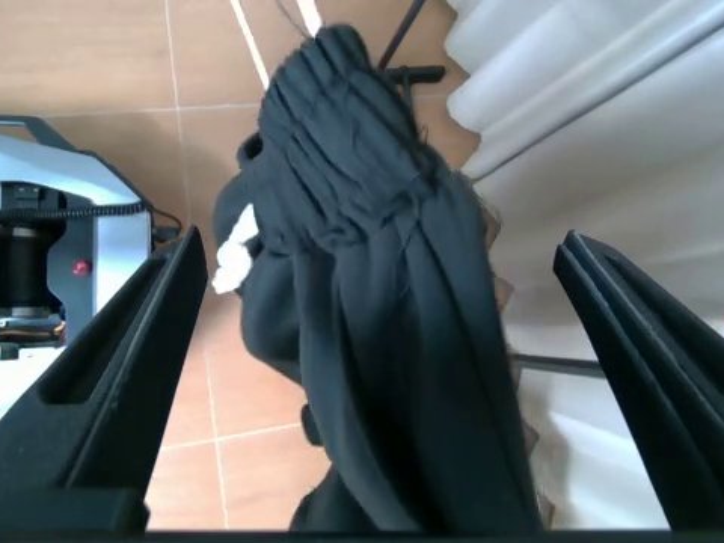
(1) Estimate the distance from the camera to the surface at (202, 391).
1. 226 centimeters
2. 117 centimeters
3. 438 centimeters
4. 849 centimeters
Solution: 2
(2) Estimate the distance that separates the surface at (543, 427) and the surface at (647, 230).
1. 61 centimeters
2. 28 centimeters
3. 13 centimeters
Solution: 1
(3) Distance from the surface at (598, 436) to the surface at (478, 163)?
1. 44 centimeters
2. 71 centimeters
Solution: 2
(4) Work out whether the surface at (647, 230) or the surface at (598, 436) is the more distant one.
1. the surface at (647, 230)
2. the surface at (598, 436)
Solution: 2
